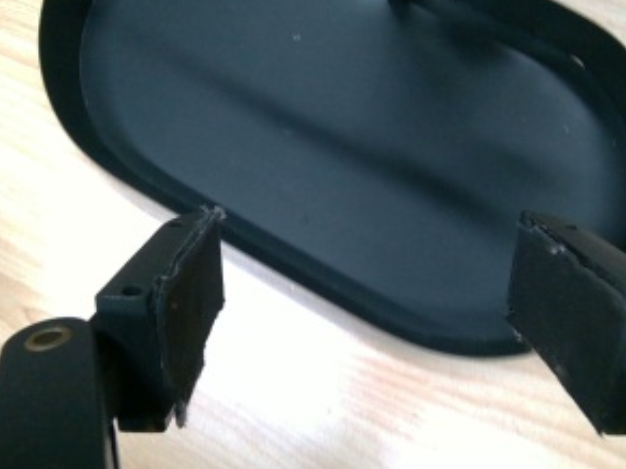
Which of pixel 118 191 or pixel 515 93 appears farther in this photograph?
pixel 118 191

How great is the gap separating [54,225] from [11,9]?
126 millimetres

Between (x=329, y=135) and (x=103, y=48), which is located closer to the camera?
(x=329, y=135)

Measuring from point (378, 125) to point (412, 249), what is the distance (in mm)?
62

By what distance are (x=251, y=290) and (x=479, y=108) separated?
0.141 m

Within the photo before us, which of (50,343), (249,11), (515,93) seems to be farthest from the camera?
(249,11)

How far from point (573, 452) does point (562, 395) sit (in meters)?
0.026

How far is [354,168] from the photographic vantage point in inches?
8.90

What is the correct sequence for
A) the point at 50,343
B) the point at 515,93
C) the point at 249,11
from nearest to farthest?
the point at 50,343
the point at 515,93
the point at 249,11

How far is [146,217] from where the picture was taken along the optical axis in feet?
0.809

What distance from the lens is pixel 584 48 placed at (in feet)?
0.642

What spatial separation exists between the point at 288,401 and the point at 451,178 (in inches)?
5.30

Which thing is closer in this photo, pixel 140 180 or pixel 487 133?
pixel 487 133

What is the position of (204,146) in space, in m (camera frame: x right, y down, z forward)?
(-0.055, -0.045, 0.239)

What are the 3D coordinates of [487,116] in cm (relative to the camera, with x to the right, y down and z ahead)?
(8.2, -5.6, 21.6)

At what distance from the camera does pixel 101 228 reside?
0.823 ft

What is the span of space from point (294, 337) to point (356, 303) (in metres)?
0.036

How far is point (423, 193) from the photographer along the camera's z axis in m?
0.221

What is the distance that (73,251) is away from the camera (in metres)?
0.254

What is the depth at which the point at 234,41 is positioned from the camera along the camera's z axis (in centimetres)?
23.7

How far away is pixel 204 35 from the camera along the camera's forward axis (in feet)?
0.787

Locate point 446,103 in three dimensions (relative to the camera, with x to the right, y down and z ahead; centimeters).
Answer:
(6.4, -6.2, 21.9)

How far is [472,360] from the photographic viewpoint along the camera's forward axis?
0.218 metres
